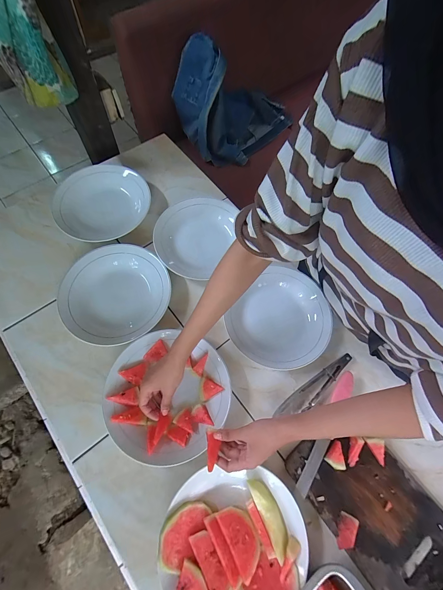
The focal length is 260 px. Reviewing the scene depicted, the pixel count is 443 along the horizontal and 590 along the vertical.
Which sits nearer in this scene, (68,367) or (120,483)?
(120,483)

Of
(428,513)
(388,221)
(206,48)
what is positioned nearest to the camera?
(388,221)

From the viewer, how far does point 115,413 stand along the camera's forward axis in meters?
0.461

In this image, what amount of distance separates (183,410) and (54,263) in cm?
43.4

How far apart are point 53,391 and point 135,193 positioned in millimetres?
475

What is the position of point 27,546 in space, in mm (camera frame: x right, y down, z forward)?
(-790, 1026, 1055)

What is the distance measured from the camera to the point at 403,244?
22.9 cm

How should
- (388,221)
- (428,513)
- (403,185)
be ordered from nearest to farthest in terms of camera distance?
1. (403,185)
2. (388,221)
3. (428,513)

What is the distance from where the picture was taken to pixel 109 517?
1.411 ft

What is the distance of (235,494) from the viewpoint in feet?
1.460

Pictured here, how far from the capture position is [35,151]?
1547 mm

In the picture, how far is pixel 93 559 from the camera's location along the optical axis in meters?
1.038

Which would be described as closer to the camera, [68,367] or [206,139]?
[68,367]

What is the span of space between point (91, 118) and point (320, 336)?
2.579 feet

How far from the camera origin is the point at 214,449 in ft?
1.330

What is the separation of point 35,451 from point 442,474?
4.831 ft

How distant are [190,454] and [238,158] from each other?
3.645 feet

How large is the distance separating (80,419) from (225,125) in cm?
119.9

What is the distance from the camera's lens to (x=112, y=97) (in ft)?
2.262

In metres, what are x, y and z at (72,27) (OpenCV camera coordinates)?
(-0.285, -0.513, 0.496)

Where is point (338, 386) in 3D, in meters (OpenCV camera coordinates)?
(0.226, 0.176, 0.499)

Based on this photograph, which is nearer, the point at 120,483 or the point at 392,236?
the point at 392,236

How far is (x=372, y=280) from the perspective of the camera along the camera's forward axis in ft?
0.882
